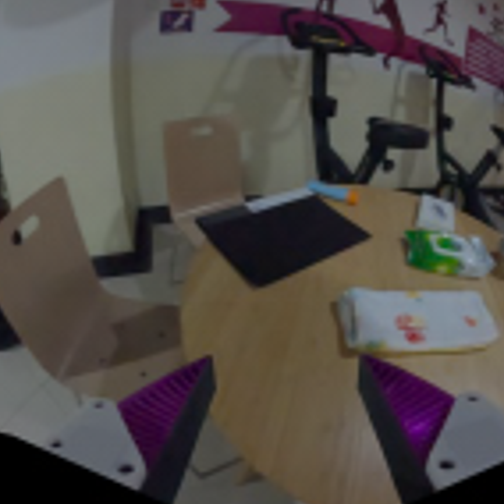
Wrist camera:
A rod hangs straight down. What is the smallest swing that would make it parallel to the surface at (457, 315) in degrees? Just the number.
88
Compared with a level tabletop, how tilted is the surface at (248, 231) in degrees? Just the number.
3
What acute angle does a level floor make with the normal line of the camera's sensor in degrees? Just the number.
37
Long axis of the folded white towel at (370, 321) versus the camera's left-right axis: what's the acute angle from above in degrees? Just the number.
5
